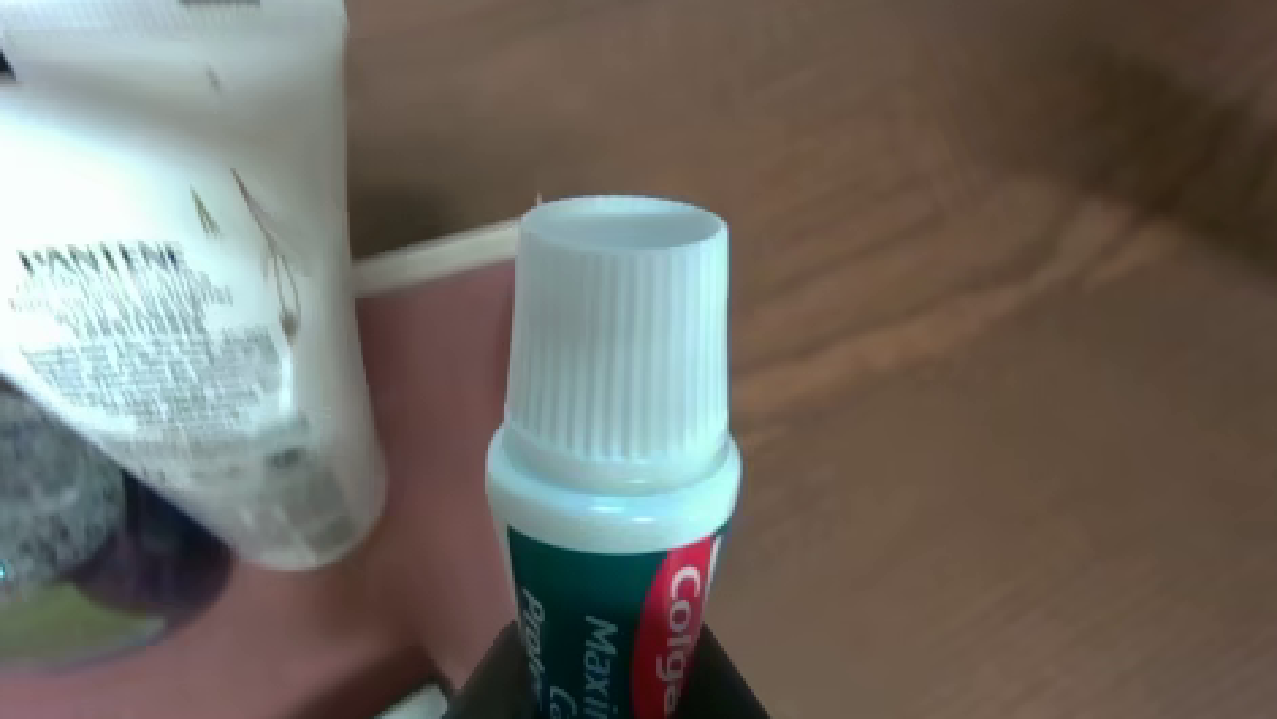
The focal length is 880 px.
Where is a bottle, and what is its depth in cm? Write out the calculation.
Pixel: (614, 470)
Endpoints: (497, 519), (727, 519)
Span in pixels = 727 - 497 = 230 px
Actual span ≈ 1.8 cm
Depth = focal length · actual span / span in pixels = 880 · 1.8 / 230 = 6.9 cm
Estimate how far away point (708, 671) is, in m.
0.079
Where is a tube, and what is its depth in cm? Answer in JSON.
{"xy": [52, 147], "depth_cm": 9.9}
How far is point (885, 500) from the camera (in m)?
0.299
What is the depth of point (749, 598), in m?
0.281
